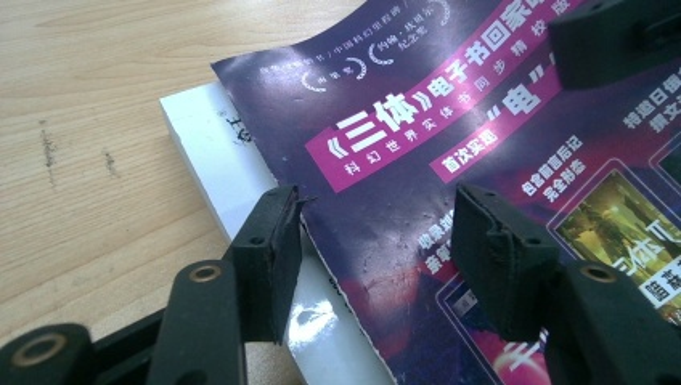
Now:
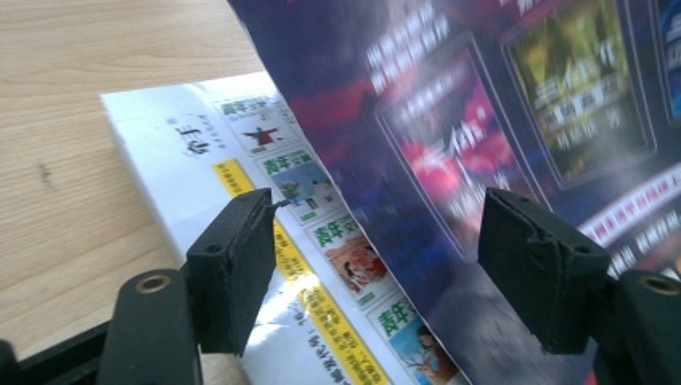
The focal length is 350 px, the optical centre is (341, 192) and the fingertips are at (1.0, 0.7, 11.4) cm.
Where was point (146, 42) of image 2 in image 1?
[198, 32]
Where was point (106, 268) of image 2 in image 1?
[164, 250]
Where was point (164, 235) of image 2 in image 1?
[215, 219]
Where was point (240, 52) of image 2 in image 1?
[286, 35]
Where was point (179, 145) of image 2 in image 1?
[229, 134]
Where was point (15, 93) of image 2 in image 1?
[84, 88]
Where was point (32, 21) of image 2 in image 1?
[99, 21]
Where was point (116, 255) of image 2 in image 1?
[172, 238]
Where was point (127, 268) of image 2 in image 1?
[183, 250]
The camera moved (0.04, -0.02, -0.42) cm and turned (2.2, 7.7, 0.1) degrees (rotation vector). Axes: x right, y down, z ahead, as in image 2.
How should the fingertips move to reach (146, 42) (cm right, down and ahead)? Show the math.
Match in image 1: (198, 32)
Lens distortion: small
Corrected for the turn = (198, 32) rotated by (-2.2, -7.7, -0.1) degrees = (142, 38)
Disparity in x = 142 − 146 = -4 px, too small to triangulate
Depth ≈ 19.9 cm
Right of the camera ≈ -11.2 cm
Down from the camera ≈ -8.7 cm
Offset = (right, down, depth) − fingertips = (-11.2, -8.7, 19.9) − (1.0, 0.7, 11.4) = (-12.2, -9.4, 8.5) cm
Between the fingers? no
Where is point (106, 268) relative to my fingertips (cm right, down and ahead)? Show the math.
Match in image 1: (164, 250)
Lens distortion: small
Corrected for the turn = (164, 250) rotated by (-2.2, -7.7, -0.1) degrees = (99, 270)
Disparity in x = 99 − 106 = -7 px, too small to triangulate
Depth ≈ 12.3 cm
Right of the camera = (x − centre x) × depth ÷ focal length = (106 − 341) × 12.3 ÷ 350 = -8.3 cm
Down from the camera = (y − centre y) × depth ÷ focal length = (268 − 192) × 12.3 ÷ 350 = 2.7 cm
Offset = (right, down, depth) − fingertips = (-8.3, 2.7, 12.3) − (1.0, 0.7, 11.4) = (-9.3, 2.0, 0.9) cm
Between the fingers? no
